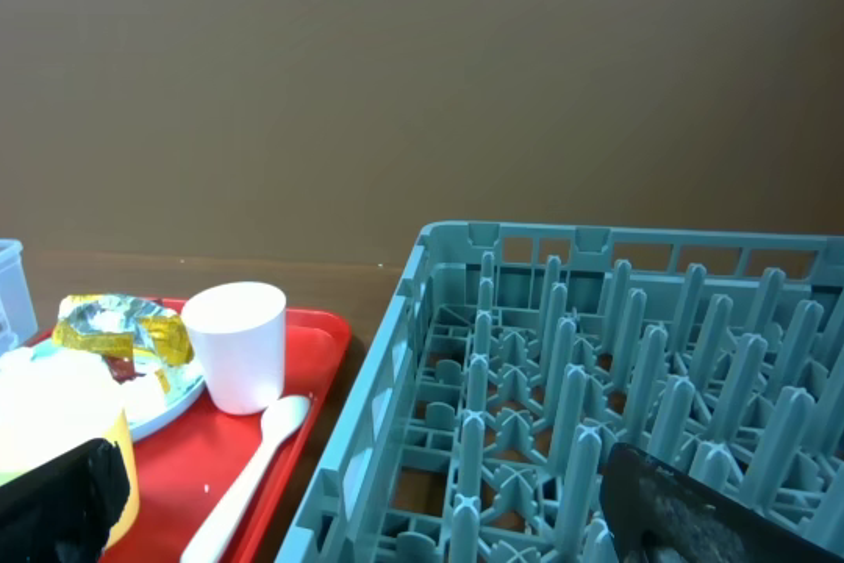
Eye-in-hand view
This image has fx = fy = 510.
Query: Quick one: fingertip distance to the red tray located at (x=193, y=459)?
Options: 0.291 m | 0.172 m
Result: 0.291 m
Query: Looking at the image, is the spoon located at (x=282, y=419) situated on the gripper's left or right?
Options: left | right
Result: left
Query: What forward distance along the tool axis separates the fingertips from the spoon located at (x=282, y=419)?
Options: 0.942 m | 0.456 m | 1.948 m | 0.220 m
Result: 0.220 m
